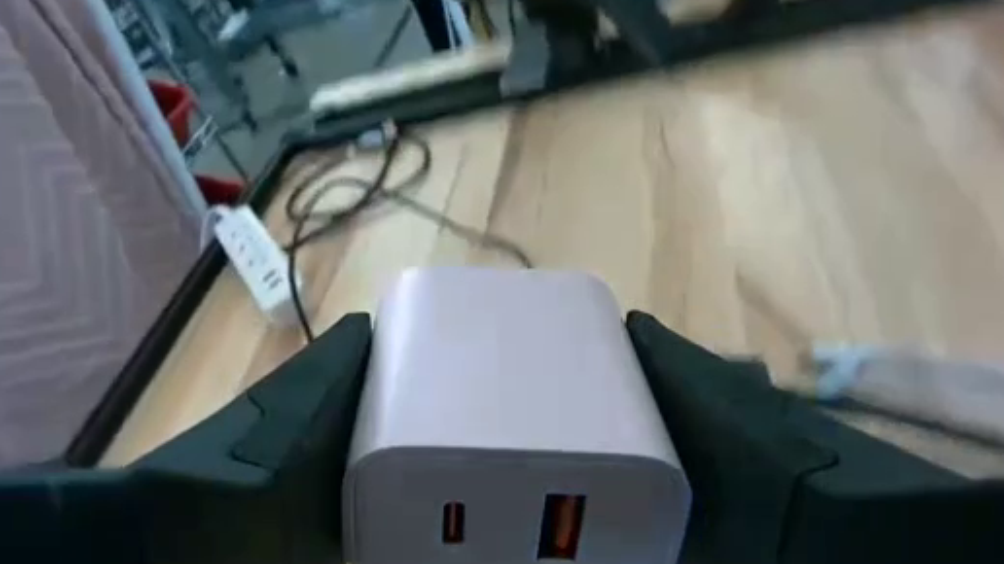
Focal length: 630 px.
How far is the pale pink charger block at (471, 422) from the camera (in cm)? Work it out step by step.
Actual size: about 4.1 cm
Endpoints: (357, 422), (664, 422)
Apparent size = 664 - 357 = 307 px
Depth = focal length * actual size / apparent size = 630 * 4.1 / 307 = 8.4 cm
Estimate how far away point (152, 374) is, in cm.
56.2
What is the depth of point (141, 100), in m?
1.299
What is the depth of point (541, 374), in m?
0.091
